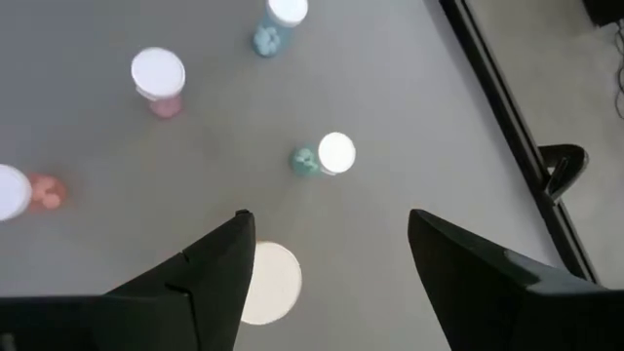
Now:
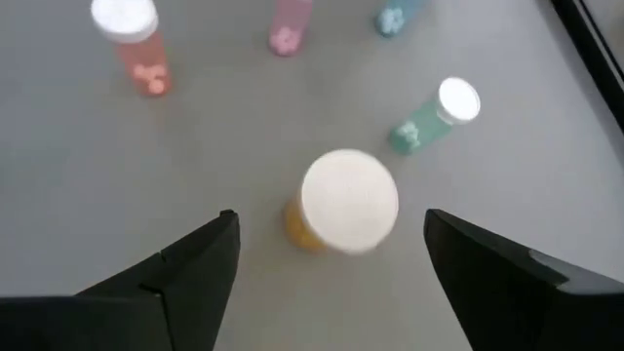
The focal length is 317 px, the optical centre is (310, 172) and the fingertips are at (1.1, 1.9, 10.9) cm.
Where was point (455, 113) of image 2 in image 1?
[335, 167]
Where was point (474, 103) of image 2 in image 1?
[350, 155]
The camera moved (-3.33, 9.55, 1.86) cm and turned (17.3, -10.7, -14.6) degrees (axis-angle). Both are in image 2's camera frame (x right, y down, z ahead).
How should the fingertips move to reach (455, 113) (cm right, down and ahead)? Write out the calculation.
Same point in image 1: (335, 167)
Lens distortion: small
Corrected for the turn = (335, 167) rotated by (-17.3, 10.7, 14.6) degrees = (386, 281)
Parallax in y = 281 - 113 = 168 px
Pixels from centre = 281 - 172 = 109 px
Depth = (focal length * move down - pixels from centre * move ahead) / parallax = (317 * 9.55 - 109 * 1.86) / 168 = (3027.35 - 202.74) / 168 = 2824.61 / 168 = 16.8 cm
Right of the camera = (x - centre x) * depth / focal length = (455 - 310) * 16.8 / 317 = 7.7 cm
Down from the camera = (y - centre y) * depth / focal length = (113 - 172) * 16.8 / 317 = -3.1 cm
Offset = (right, down, depth) - fingertips = (7.7, -3.1, 16.8) - (1.1, 1.9, 10.9) = (6.6, -5.0, 5.9) cm
If I closed now, would that point be between the fingertips? no
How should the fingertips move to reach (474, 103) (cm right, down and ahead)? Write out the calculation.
Same point in image 1: (350, 155)
Lens distortion: small
Corrected for the turn = (350, 155) rotated by (-17.3, 10.7, 14.6) degrees = (405, 273)
Parallax in y = 273 - 103 = 170 px
Pixels from centre = 273 - 172 = 101 px
Depth = (focal length * move down - pixels from centre * move ahead) / parallax = (317 * 9.55 - 101 * 1.86) / 170 = (3027.35 - 187.86) / 170 = 2839.49 / 170 = 16.7 cm
Right of the camera ≈ 8.8 cm
Down from the camera ≈ -3.6 cm
Offset = (right, down, depth) - fingertips = (8.8, -3.6, 16.7) - (1.1, 1.9, 10.9) = (7.7, -5.5, 5.8) cm
If I closed now, would that point be between the fingertips? no
